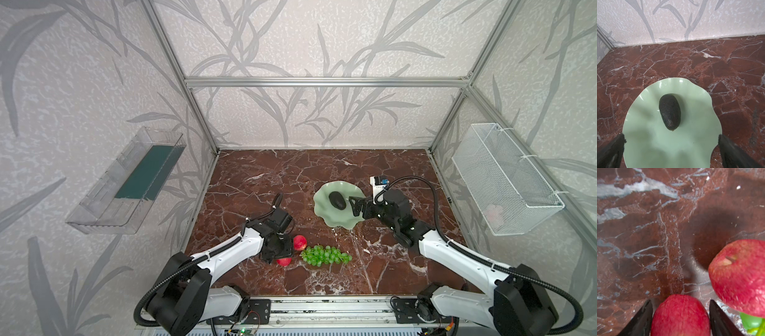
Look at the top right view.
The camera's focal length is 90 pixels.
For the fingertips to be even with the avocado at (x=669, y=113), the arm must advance 12 centimeters.
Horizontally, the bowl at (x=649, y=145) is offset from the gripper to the left.
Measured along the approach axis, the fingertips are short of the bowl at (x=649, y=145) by 9 centimeters.
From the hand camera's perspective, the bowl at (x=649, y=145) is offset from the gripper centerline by 15 centimeters down.
